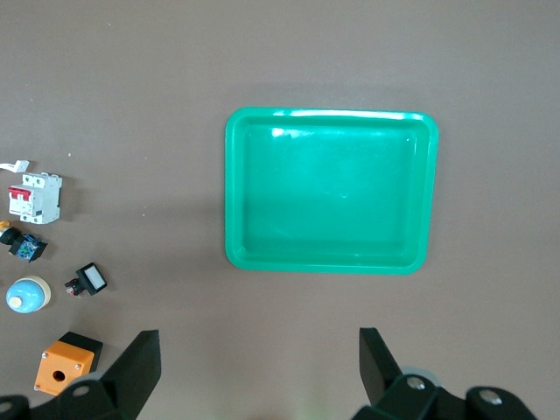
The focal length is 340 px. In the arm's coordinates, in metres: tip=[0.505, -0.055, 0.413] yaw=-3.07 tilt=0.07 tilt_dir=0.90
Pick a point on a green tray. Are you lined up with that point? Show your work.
Green tray: at (329, 187)
Spot straight below the gripper: (284, 205)
Error right in the image ≈ 0.075 m
Error up in the image ≈ 0.030 m
Image right, in the arm's axes = (cos(yaw), sin(yaw)) = (cos(-3.07), sin(-3.07)) = (-0.997, -0.072)
Image up, in the arm's axes = (-sin(yaw), cos(yaw)) = (0.072, -0.997)
Move = error right · image right + error up · image up = 0.075 · (-0.997, -0.072) + 0.030 · (0.072, -0.997) = (-0.073, -0.035) m
Target = tip + move = (0.505, -0.055) + (-0.073, -0.035) = (0.432, -0.090) m
Length of the move = √((-0.073)² + (-0.035)²) = 0.081 m
Lined up (within 0.02 m)? 0.081 ≥ 0.02, so no
